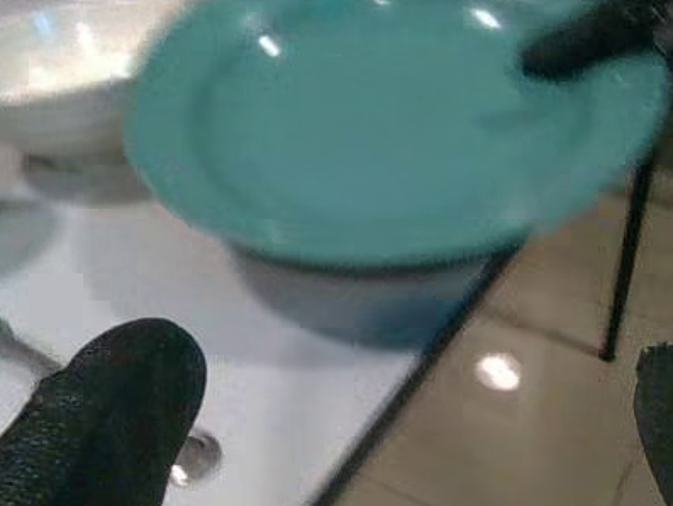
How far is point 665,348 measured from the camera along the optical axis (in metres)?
0.091

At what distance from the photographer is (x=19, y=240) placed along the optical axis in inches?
13.69

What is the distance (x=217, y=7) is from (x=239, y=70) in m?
0.038

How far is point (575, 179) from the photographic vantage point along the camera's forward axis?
0.249 metres

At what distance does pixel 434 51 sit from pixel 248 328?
0.540ft

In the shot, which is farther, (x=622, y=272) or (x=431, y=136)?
(x=622, y=272)

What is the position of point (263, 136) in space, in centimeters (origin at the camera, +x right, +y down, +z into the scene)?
(-3.2, -5.1, 31.5)

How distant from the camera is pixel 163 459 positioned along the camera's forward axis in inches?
3.37

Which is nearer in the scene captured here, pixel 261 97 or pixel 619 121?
pixel 619 121

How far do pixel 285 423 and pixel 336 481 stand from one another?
0.028m

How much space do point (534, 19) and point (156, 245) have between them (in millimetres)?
207

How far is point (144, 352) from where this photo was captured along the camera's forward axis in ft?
0.268

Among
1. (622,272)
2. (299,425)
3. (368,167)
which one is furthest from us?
(622,272)

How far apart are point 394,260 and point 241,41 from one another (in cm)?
18.1

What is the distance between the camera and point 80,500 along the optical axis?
0.209 ft

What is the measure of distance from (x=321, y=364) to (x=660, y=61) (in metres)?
0.177

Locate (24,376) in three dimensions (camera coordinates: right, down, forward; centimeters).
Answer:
(-12.0, 4.8, 26.7)

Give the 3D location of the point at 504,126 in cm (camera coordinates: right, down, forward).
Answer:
(7.2, -5.4, 29.8)

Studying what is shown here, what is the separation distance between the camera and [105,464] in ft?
0.224

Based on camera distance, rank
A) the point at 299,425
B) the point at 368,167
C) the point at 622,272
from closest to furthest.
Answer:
the point at 299,425
the point at 368,167
the point at 622,272

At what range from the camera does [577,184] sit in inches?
9.70

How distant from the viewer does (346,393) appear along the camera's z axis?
243 mm
